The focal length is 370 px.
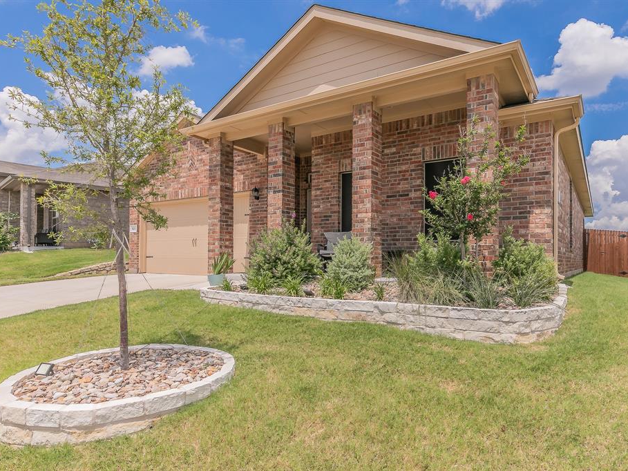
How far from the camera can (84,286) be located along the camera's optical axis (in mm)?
9182

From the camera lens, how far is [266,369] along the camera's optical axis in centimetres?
360

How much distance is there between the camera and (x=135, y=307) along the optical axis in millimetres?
6181

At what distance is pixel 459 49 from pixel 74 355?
21.7ft

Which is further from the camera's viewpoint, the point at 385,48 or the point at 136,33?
the point at 385,48

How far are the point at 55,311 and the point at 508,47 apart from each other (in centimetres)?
812

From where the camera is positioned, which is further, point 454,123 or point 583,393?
point 454,123

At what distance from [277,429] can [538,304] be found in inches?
144

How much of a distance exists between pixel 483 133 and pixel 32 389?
5.84 meters

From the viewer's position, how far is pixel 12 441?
107 inches

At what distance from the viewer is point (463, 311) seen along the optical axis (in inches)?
167

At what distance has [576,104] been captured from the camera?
592cm

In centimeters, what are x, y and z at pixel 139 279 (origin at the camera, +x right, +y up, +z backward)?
(-477, -120, -1014)

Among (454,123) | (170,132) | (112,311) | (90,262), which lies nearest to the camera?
(170,132)

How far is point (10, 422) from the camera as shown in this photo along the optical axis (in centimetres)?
272

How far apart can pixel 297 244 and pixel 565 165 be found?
770cm

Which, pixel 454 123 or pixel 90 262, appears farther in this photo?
pixel 90 262

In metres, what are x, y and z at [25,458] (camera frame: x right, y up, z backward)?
(-1.97, -1.53, -2.56)

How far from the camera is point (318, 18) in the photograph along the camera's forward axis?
7313 millimetres

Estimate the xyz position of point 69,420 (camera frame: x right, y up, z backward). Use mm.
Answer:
(-1731, -1315, -2642)

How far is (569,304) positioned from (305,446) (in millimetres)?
5058

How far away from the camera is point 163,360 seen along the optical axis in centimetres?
371

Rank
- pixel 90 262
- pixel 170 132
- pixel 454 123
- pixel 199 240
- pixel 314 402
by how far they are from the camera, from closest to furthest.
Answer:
pixel 314 402 < pixel 170 132 < pixel 454 123 < pixel 199 240 < pixel 90 262
